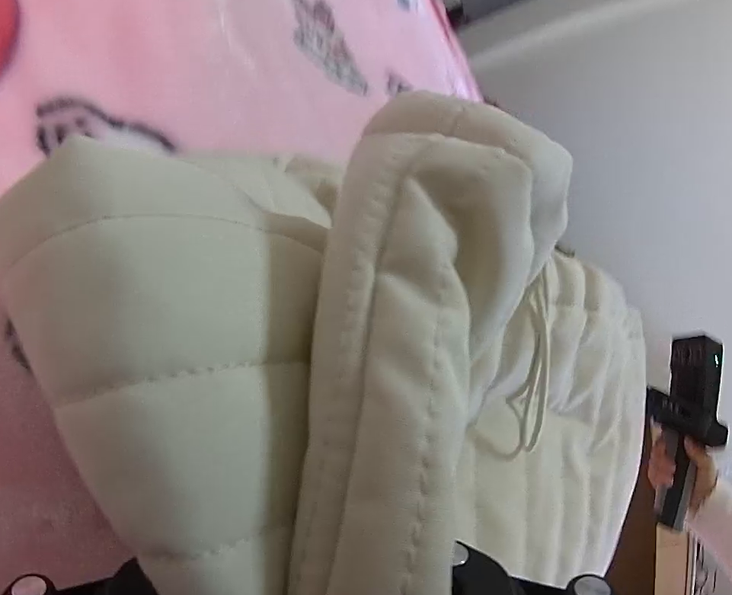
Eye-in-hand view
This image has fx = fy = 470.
Question: depth of point column 182, row 30
Answer: It's about 19.9 cm away.

Question: Depth to point column 139, row 97, please.
Answer: Roughly 16.8 cm from the viewpoint.

Question: Let me check the distance from point column 139, row 97 to point column 229, row 481.
Answer: About 17.0 cm apart.

Question: Please tell me whether point column 186, row 455 or point column 222, row 0 is farther from the camera.
Answer: Point column 222, row 0 sits farther back.

Question: I'd like the distance from the camera to point column 111, row 44.
Answer: I'd say 15.9 cm.

Question: What's the camera's distance to point column 229, row 481?
Answer: Point column 229, row 481 sits about 6.5 cm away.

Question: What's the range from the camera to point column 633, row 292?
Answer: I'd say 193.9 cm.

Question: Distance between point column 186, row 455 and point column 182, row 30 please
Answer: About 22.2 cm.

